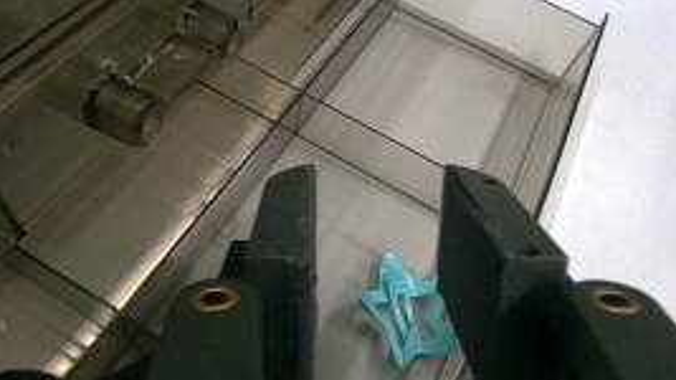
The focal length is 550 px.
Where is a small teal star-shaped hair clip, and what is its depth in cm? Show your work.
Location: (401, 290)
Edges: (386, 254), (419, 353)
Size in the image = sqrt((419 - 386)**2 + (353 - 254)**2) = 104 px
Actual size ~ 2.5 cm
Distance from the camera = focal length * actual size / size in the image = 550 * 2.5 / 104 = 13.2 cm
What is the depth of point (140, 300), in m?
0.125
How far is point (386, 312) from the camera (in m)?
0.134
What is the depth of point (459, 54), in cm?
19.4
